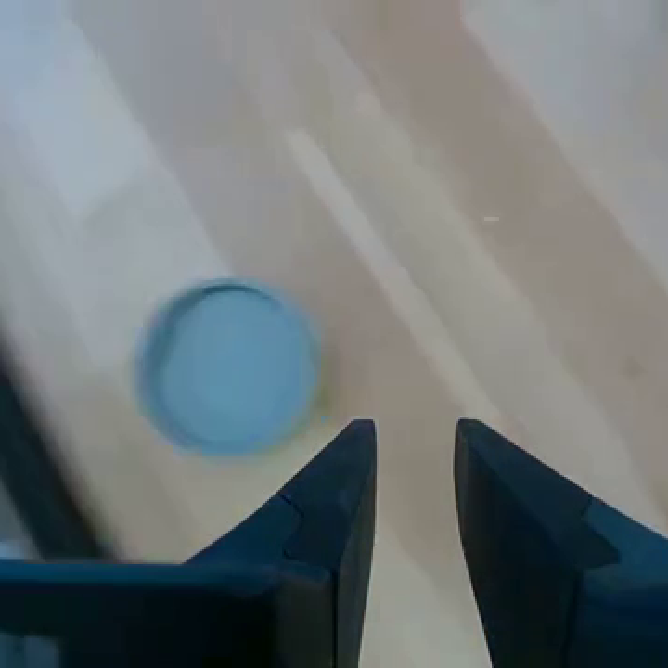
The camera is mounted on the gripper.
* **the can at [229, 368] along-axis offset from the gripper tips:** 103 mm.
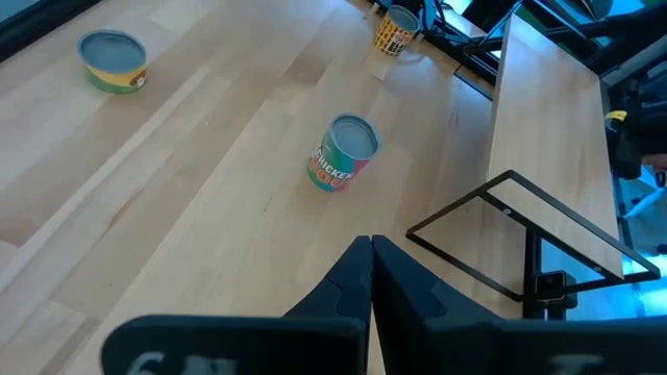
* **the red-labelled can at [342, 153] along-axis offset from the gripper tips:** 275 mm.
